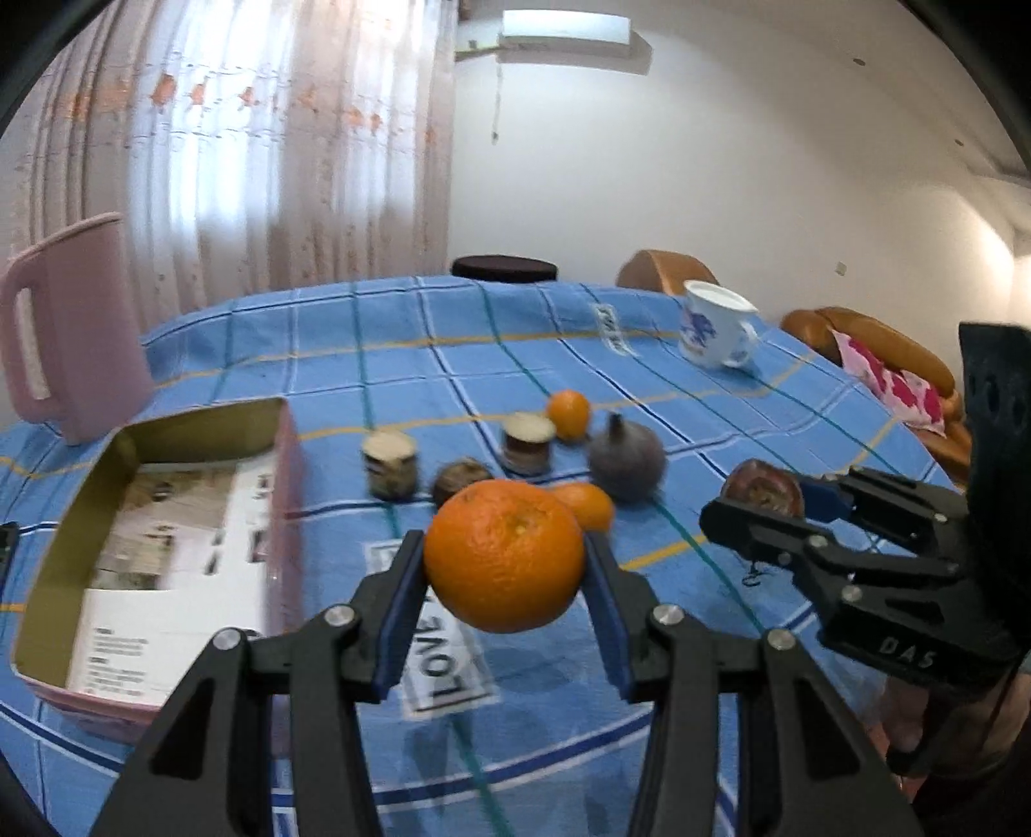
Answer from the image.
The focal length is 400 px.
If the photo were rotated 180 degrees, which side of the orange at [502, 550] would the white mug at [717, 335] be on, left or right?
left
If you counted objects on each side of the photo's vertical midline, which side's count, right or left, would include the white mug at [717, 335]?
right
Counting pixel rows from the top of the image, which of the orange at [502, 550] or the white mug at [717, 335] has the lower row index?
the white mug
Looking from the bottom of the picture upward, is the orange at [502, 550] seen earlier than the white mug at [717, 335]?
yes
